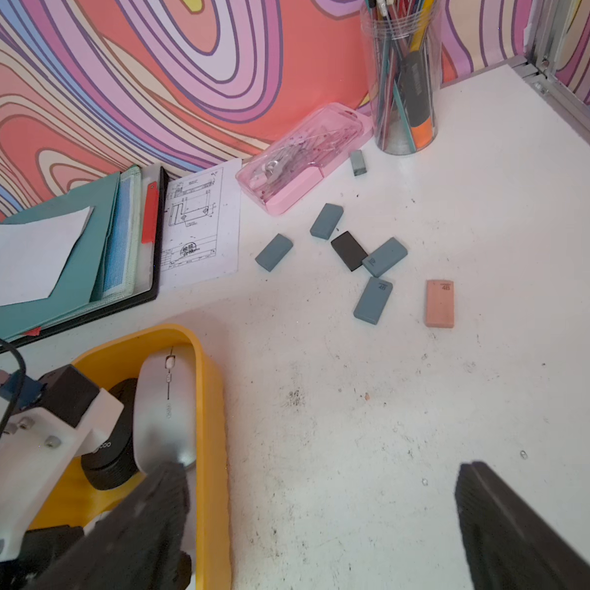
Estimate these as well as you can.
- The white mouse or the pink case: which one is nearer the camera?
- Should be the white mouse.
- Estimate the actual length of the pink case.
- I'd say 0.20 m.
